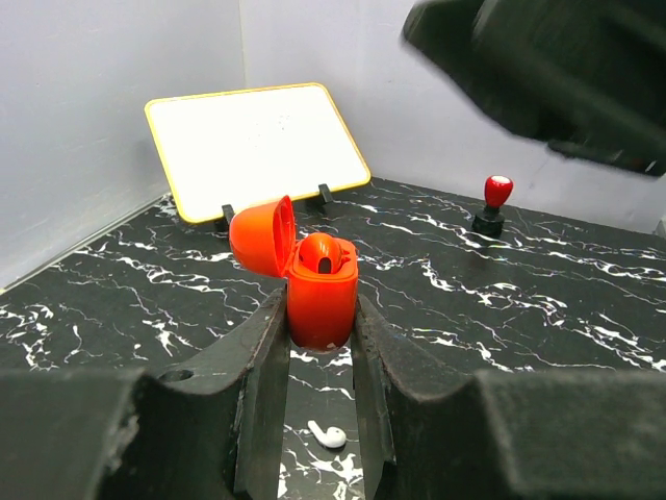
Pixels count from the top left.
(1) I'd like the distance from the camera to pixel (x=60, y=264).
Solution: 0.500 metres
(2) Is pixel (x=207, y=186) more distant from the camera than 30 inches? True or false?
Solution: False
